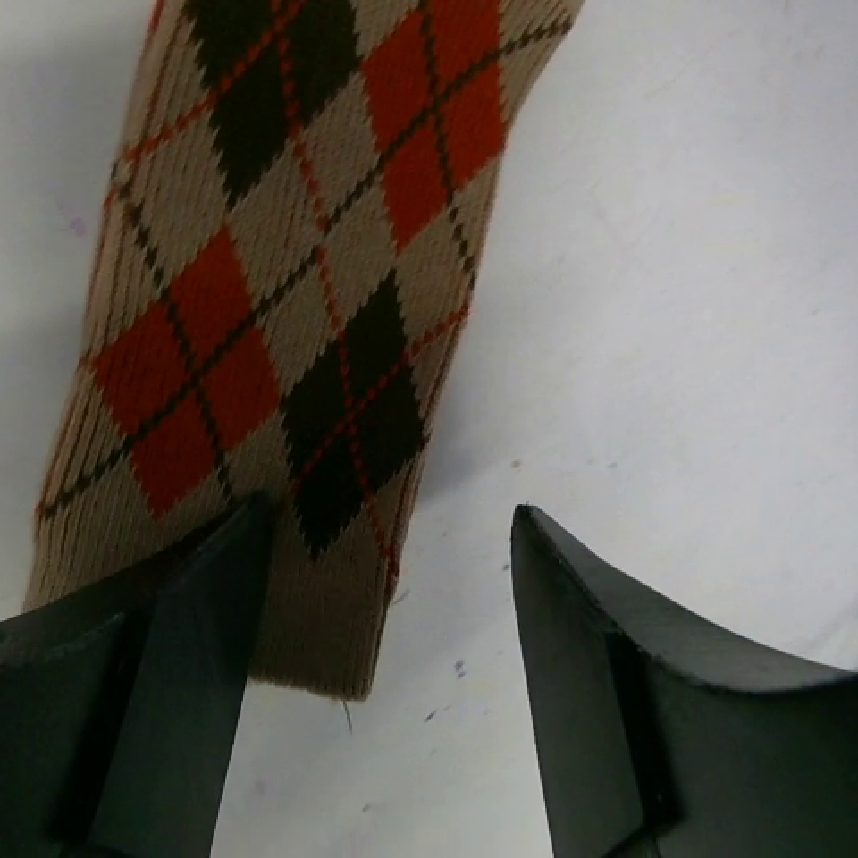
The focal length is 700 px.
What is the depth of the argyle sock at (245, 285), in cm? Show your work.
Actual size ~ 7.6 cm
Opposite edges: (101, 241), (453, 349)
Size in pixels = sqrt((453 - 101)**2 + (349 - 241)**2) = 368 px
Depth = focal length * actual size / size in pixels = 700 * 7.6 / 368 = 14.5 cm
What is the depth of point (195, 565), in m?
0.10
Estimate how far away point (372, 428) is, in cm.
15.5
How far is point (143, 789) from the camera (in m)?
0.08
